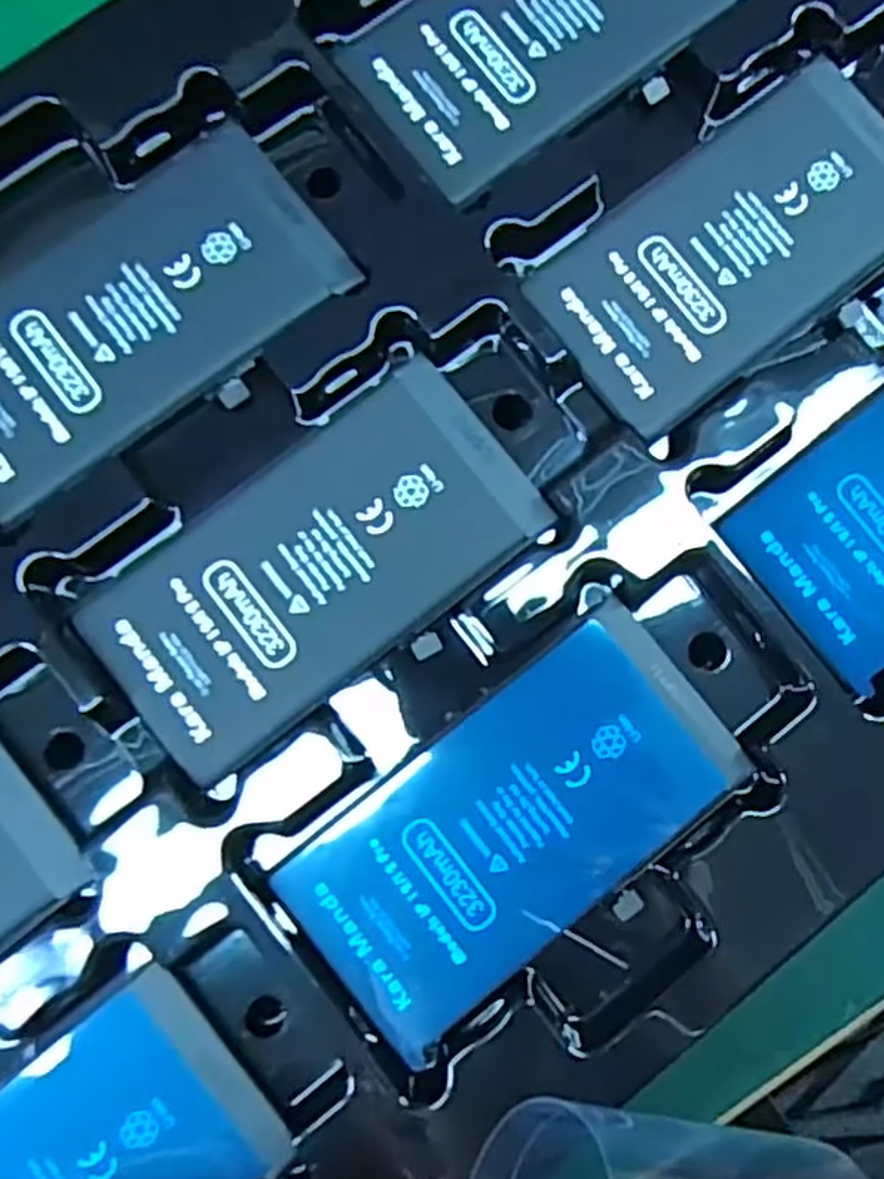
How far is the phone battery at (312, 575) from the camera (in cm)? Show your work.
Edges: (134, 710), (497, 440)
Physical size: about 8.8 cm
Apparent size = sqrt((497 - 134)^2 + (710 - 440)^2) = 452 px
Focal length: about 880 px
Depth = focal length * physical size / apparent size = 880 * 8.8 / 452 = 17.1 cm
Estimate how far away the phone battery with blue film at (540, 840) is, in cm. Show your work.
Edges: (339, 981), (693, 688)
Physical size: about 8.7 cm
Apparent size = sqrt((693 - 339)^2 + (981 - 688)^2) = 460 px
Depth = focal length * physical size / apparent size = 880 * 8.7 / 460 = 16.6 cm
